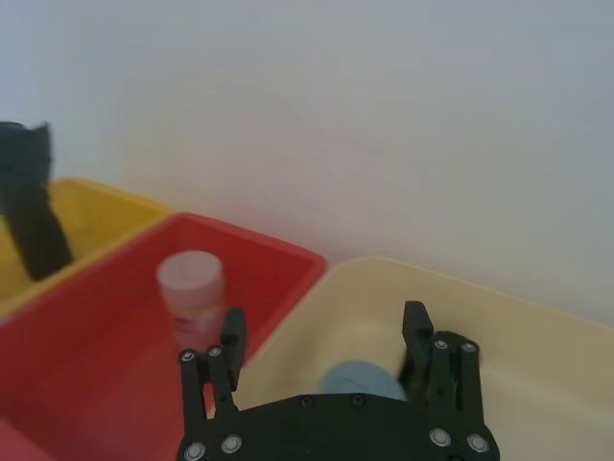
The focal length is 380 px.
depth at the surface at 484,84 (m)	0.269
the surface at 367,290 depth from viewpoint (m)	0.341
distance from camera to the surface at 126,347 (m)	0.329
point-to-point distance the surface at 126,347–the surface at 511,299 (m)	0.326
